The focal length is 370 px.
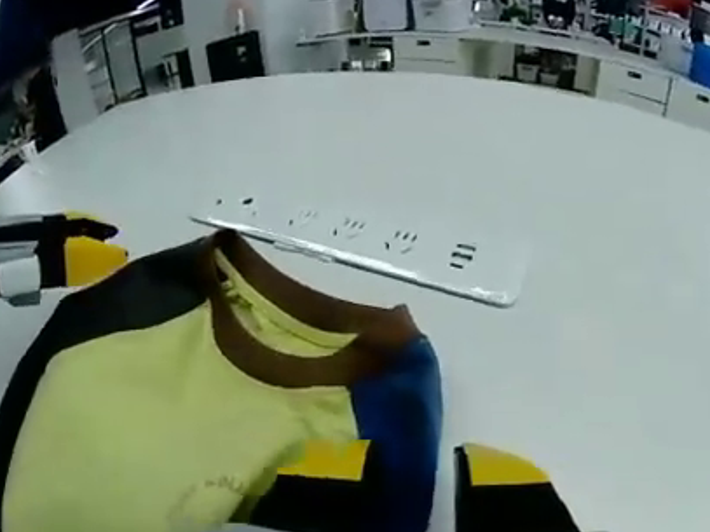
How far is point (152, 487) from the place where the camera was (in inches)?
5.01

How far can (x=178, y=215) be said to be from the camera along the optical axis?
1.121 feet

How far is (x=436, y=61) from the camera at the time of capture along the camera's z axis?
180.6 cm

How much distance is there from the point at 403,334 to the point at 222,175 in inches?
13.11

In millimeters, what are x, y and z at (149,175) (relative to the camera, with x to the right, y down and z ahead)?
(-299, -128, 459)

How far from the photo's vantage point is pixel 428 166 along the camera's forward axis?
1.146 ft

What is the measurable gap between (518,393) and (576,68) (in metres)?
4.612

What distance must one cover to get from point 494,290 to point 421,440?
120 millimetres

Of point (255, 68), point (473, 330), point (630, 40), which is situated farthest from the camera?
point (630, 40)

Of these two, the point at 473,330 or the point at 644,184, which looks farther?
the point at 644,184

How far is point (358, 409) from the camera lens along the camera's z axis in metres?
0.139

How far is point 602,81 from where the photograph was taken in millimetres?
1411

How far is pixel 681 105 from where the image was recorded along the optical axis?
3.942 ft

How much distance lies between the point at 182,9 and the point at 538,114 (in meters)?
3.126

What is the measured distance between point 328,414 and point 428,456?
4.7 centimetres

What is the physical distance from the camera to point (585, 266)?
215 millimetres

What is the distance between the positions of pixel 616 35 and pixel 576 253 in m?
5.605

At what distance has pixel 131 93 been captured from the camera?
4678mm

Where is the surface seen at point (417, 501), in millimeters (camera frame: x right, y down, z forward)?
(19, 81, 107)

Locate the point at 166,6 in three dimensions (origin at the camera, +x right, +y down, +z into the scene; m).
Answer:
(-1.707, -2.182, 2.259)

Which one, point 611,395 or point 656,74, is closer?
point 611,395

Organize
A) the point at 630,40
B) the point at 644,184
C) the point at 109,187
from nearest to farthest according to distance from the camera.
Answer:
1. the point at 644,184
2. the point at 109,187
3. the point at 630,40

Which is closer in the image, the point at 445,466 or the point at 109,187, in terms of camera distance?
the point at 445,466
